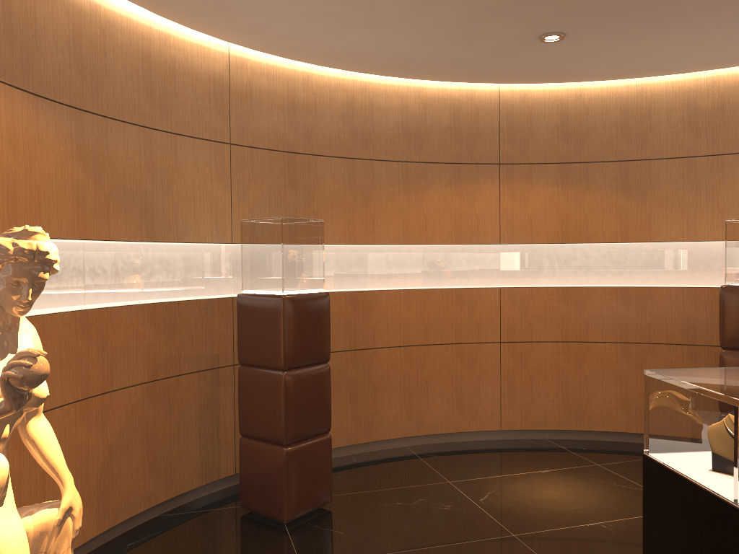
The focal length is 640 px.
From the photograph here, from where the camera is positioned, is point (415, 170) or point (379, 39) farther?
point (415, 170)

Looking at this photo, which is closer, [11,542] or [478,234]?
[11,542]

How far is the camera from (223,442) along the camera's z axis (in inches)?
188

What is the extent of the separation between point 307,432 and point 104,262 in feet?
5.50

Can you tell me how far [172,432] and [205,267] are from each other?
117 cm

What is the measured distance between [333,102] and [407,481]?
316cm

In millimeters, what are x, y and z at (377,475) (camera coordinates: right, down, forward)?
(66, 1583, 5095)

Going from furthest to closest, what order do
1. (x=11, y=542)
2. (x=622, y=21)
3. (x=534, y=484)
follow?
(x=534, y=484), (x=622, y=21), (x=11, y=542)

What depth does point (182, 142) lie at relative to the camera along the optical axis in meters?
4.44

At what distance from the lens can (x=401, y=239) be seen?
576 centimetres

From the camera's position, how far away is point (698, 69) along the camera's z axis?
17.9 ft

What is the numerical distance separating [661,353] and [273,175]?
12.4 ft

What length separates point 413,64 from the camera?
5224 mm

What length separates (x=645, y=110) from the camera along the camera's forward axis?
5771 mm

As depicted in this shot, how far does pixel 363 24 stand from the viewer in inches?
170

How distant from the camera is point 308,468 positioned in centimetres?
424

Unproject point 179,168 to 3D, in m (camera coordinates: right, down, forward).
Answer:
(-1.31, -0.75, 4.42)

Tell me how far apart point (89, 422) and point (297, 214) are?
228cm

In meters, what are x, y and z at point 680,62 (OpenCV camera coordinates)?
(2.55, -1.76, 5.24)

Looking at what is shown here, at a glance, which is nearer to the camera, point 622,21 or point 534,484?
point 622,21

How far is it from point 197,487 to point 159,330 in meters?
1.20

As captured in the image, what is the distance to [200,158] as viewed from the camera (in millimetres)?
4572

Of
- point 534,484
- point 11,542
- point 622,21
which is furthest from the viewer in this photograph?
point 534,484
